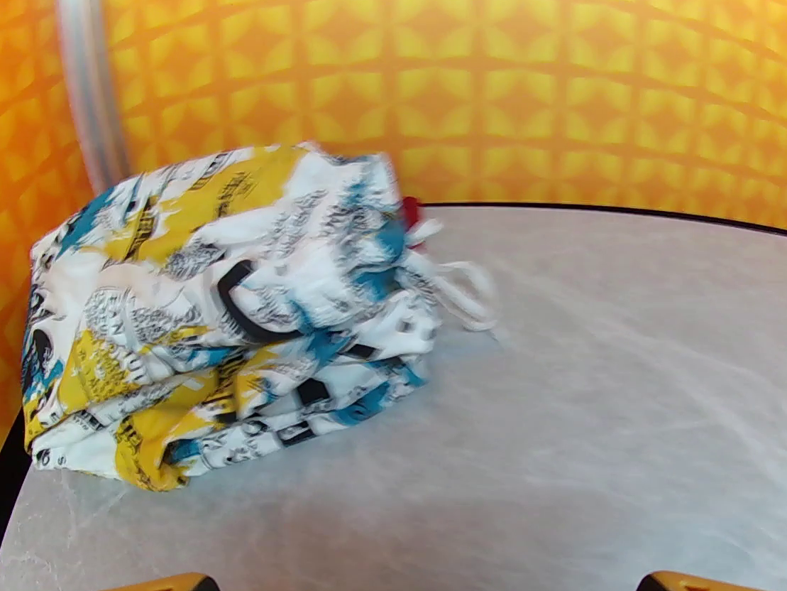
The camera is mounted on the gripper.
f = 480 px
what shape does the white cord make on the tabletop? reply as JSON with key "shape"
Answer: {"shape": "loop"}
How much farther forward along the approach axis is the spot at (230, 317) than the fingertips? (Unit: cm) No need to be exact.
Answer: 14 cm
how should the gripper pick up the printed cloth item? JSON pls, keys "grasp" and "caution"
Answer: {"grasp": "pinch a raised fold of the fabric and lift slowly", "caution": "keep the loose cord from snagging on the fingers"}
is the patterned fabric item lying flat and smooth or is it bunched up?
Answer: It's bunched up, with lots of wrinkles and folds.
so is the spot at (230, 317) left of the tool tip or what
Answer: yep
